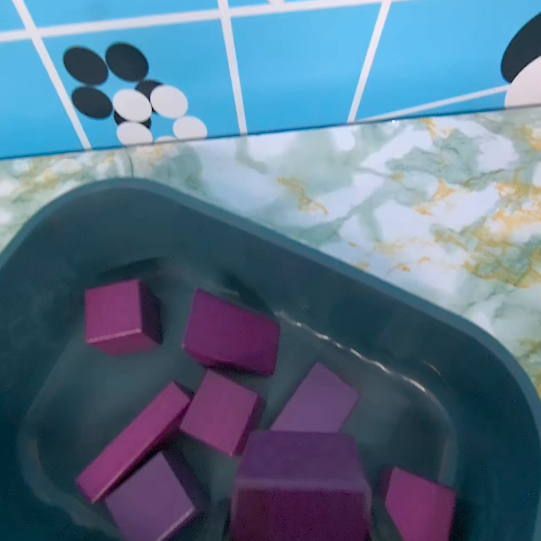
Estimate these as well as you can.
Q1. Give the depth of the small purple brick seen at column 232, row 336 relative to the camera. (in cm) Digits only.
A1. 19.8

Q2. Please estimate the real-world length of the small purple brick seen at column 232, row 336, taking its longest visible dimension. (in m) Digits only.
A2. 0.052

